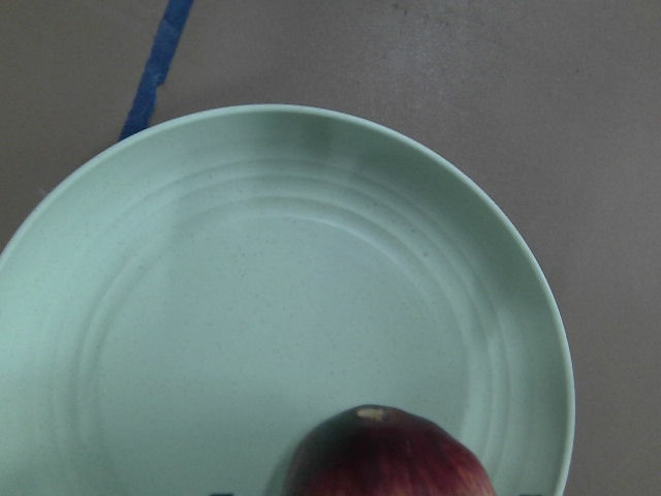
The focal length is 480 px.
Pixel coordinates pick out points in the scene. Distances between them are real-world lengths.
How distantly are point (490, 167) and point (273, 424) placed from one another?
143 mm

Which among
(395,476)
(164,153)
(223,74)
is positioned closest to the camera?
(395,476)

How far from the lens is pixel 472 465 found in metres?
0.166

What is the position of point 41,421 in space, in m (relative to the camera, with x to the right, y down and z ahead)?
(-0.113, 0.068, 0.186)

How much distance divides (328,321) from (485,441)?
8.1cm

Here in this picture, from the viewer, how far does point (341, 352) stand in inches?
7.82

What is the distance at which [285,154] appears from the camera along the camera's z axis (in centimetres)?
18.7

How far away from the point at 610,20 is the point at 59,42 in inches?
9.49

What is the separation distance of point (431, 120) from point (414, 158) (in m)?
0.037

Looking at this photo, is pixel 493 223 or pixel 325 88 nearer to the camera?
pixel 493 223

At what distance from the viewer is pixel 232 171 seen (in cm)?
18.9

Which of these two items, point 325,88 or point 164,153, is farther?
point 325,88

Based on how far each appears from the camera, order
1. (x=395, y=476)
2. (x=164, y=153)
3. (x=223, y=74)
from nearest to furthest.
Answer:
1. (x=395, y=476)
2. (x=164, y=153)
3. (x=223, y=74)

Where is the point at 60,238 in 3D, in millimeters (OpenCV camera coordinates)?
(-103, -3, 181)

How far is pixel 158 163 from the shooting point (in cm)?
18.2

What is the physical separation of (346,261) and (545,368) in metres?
0.088

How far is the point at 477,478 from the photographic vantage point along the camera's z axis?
0.158 meters

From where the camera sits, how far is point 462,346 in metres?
0.198

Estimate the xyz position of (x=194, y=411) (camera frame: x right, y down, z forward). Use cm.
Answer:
(-5.6, 6.8, 19.6)

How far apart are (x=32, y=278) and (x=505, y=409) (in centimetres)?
19.2

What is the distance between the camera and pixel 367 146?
18.3cm

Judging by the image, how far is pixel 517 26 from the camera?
0.210 meters
